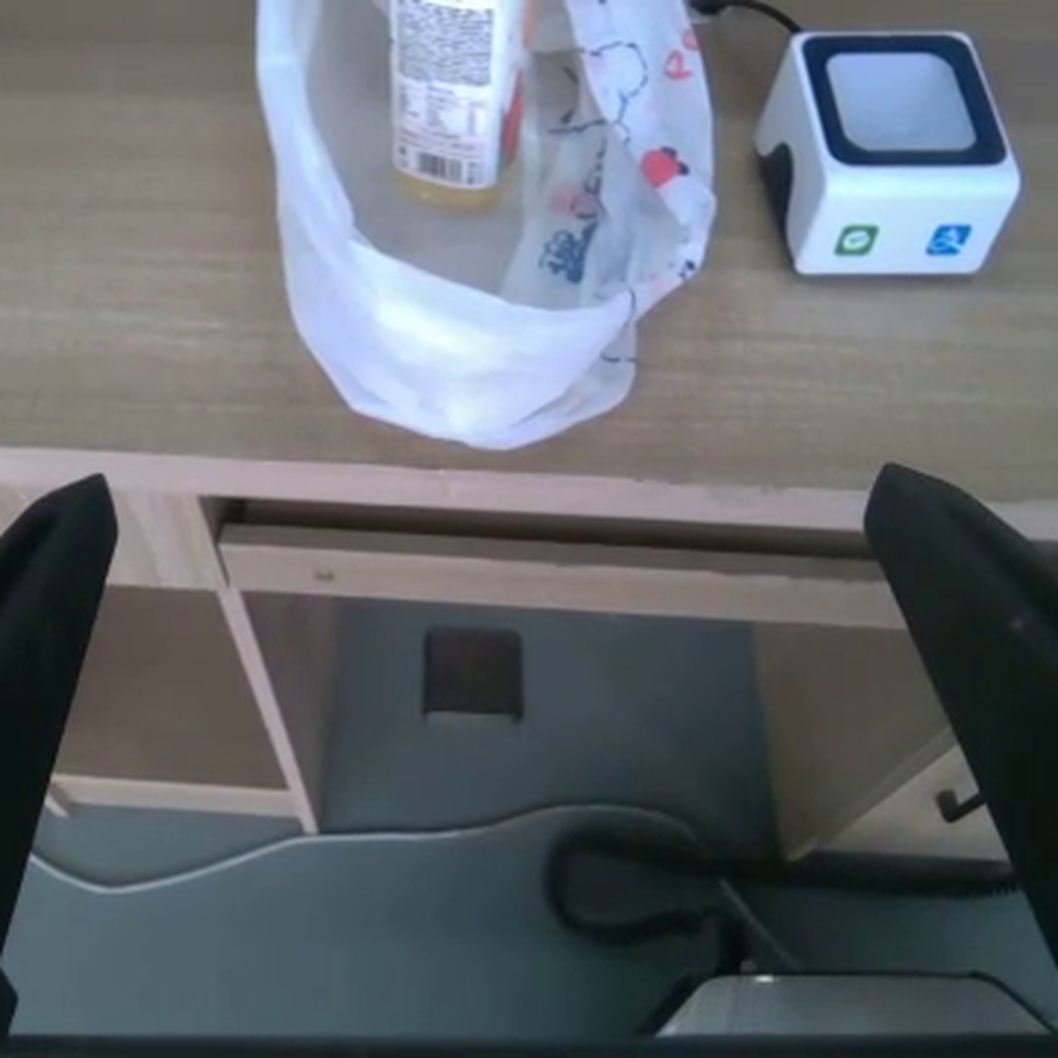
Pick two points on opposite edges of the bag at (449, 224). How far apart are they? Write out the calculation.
Physical size: about 18.5 cm
Opposite edges: (280, 224), (709, 224)
Apparent size = 709 - 280 = 429 px
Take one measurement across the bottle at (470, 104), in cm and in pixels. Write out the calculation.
Physical size: about 6.0 cm
Opposite edges: (395, 104), (521, 104)
Apparent size = 521 - 395 = 126 px
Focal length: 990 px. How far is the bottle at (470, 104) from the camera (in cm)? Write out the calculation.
Depth = focal length * physical size / apparent size = 990 * 6.0 / 126 = 47.1 cm
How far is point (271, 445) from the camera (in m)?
0.424
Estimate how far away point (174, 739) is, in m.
0.970
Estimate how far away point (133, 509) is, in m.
0.489
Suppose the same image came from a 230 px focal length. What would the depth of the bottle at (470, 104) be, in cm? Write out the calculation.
Depth = focal length * physical size / apparent size = 230 * 6.0 / 126 = 11.0 cm
